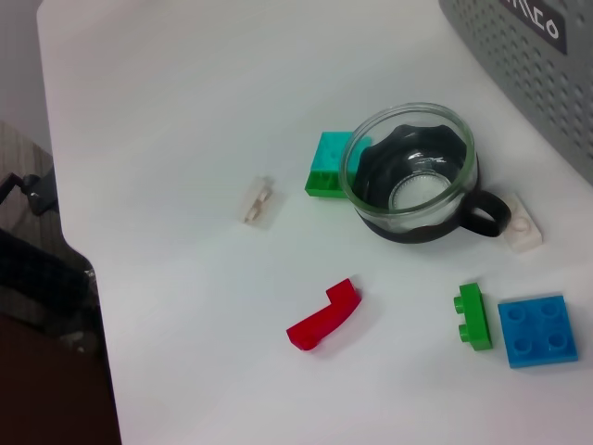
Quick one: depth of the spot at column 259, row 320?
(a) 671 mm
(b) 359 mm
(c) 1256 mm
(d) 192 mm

(b) 359 mm

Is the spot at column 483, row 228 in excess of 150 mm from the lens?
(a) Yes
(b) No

(a) Yes

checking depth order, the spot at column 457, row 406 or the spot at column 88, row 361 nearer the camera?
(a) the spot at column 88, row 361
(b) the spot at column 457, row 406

(b) the spot at column 457, row 406

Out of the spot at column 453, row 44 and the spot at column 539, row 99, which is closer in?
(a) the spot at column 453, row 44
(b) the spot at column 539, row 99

(b) the spot at column 539, row 99

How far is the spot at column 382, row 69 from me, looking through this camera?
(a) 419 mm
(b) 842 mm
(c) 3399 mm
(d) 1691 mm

(a) 419 mm

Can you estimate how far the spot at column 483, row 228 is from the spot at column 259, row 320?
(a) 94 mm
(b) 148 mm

(b) 148 mm

